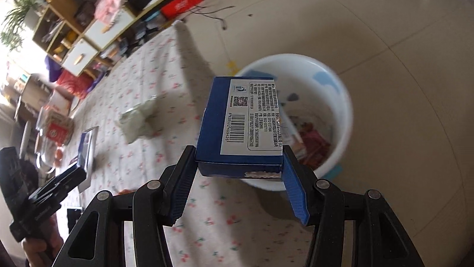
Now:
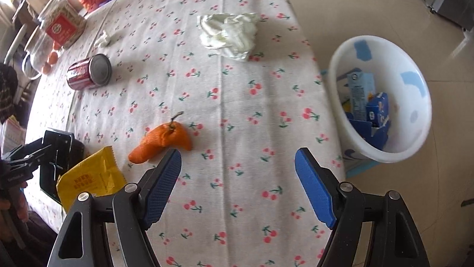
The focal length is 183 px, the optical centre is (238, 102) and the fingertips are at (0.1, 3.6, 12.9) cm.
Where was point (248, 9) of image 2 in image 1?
[155, 89]
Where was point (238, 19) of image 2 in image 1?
[130, 115]
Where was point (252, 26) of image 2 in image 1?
[140, 116]
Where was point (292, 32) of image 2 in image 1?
[182, 99]
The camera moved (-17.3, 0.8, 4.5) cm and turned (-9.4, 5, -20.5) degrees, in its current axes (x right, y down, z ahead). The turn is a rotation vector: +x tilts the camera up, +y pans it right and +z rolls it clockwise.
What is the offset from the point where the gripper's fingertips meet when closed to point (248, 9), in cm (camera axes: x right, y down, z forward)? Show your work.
Match in image 1: (155, 89)
Lens distortion: too large to triangulate
Depth by eye ≈ 25.0 cm
Right of the camera ≈ 1.5 cm
Down from the camera ≈ -14.1 cm
From the fingertips = (right, down, depth) - fingertips = (1.5, -14.1, 25.0) - (0.1, 3.6, 12.9) = (1.4, -17.7, 12.1) cm
If I closed now, would that point be between the fingertips? no
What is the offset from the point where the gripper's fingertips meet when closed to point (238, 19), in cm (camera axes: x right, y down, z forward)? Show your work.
Match in image 1: (130, 115)
Lens distortion: too large to triangulate
Depth by eye ≈ 18.4 cm
Right of the camera ≈ -0.1 cm
Down from the camera ≈ -9.1 cm
From the fingertips = (right, down, depth) - fingertips = (-0.1, -9.1, 18.4) - (0.1, 3.6, 12.9) = (-0.2, -12.7, 5.5) cm
If I closed now, would that point be between the fingertips? no
